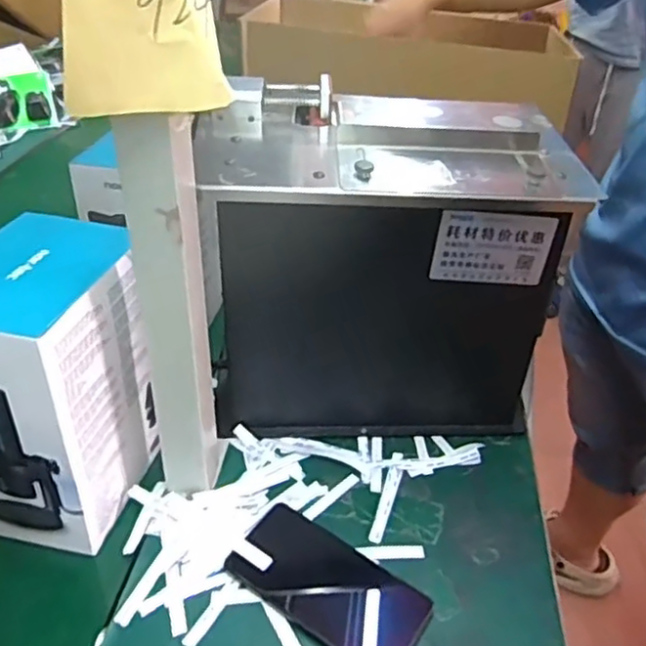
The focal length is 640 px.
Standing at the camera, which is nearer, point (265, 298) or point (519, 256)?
point (519, 256)

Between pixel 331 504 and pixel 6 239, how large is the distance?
0.360 meters

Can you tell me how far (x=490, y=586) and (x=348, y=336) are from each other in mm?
280

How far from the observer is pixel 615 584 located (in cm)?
139.7

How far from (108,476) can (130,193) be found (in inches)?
10.35

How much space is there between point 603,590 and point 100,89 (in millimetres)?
1449

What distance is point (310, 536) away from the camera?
0.578 m

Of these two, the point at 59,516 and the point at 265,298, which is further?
the point at 265,298

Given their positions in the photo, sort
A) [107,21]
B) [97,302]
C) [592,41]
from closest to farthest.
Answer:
[107,21]
[97,302]
[592,41]

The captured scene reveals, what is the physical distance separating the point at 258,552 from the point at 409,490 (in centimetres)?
14.9

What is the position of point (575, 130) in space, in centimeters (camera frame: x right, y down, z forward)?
(78.5, -60.0, 186.7)

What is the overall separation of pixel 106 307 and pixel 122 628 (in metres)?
0.242

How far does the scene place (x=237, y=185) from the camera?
48.4 cm

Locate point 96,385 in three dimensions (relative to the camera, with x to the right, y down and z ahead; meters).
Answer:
(-0.173, 0.046, 0.519)

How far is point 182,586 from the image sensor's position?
54.9 centimetres

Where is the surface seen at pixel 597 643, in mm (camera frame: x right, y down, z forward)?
(594, 683, 1407)

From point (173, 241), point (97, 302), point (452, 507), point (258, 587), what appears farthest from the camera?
point (452, 507)

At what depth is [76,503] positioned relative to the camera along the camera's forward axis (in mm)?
540

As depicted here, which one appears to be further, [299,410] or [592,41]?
[592,41]

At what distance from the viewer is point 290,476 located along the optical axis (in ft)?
2.073

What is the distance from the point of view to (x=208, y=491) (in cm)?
60.4

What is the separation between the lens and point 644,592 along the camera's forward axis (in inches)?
54.34

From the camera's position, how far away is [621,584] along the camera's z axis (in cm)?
139.6
